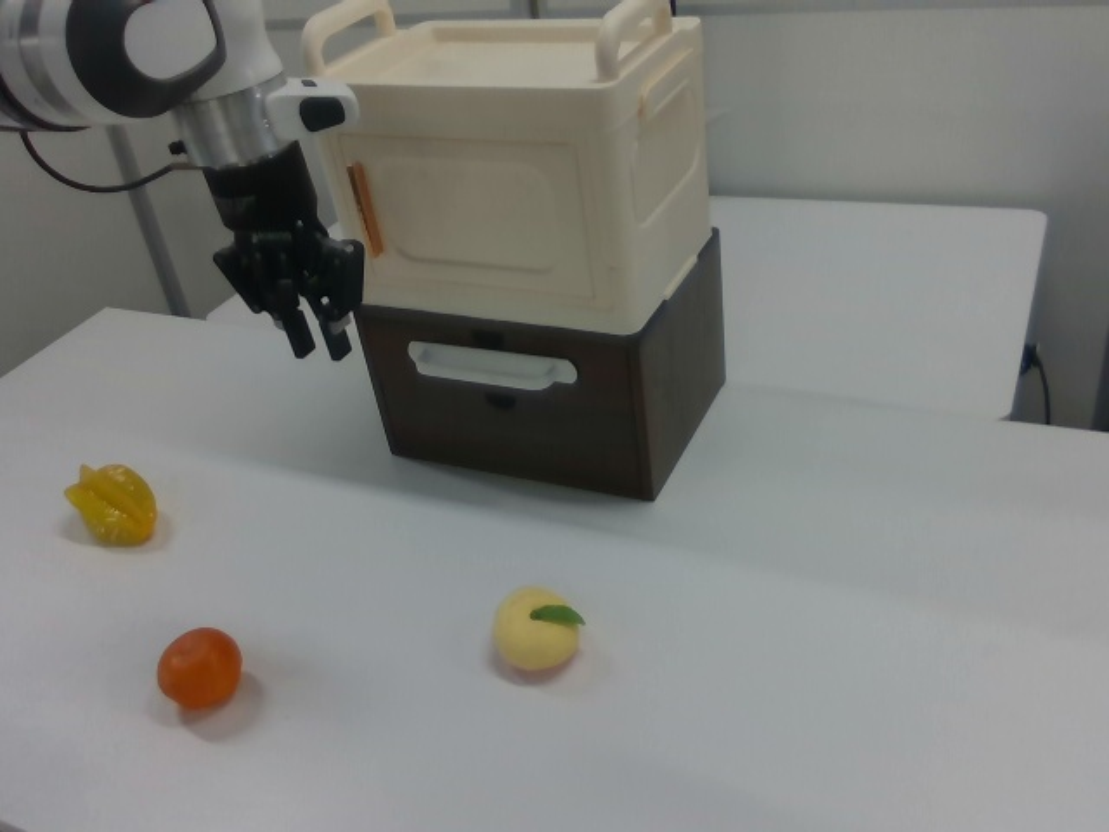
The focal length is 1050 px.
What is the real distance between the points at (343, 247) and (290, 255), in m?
0.044
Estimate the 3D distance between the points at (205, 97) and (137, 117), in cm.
8.1
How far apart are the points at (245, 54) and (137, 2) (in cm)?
10.1
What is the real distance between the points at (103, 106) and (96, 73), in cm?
2.2
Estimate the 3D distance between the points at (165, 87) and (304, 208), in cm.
15.4
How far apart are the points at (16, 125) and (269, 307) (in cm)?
23.3
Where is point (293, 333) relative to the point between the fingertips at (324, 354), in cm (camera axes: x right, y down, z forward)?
-2.4, -1.7, -1.1
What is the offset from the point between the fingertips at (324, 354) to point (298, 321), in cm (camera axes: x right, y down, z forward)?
-2.1, -2.7, -0.6
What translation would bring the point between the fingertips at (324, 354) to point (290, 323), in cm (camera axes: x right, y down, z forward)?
-2.6, -2.5, -1.5
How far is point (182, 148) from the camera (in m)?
0.779
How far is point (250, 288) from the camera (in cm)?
86.9
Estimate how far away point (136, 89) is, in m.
0.656
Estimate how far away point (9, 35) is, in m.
0.655
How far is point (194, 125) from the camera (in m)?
0.748
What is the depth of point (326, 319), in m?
0.849
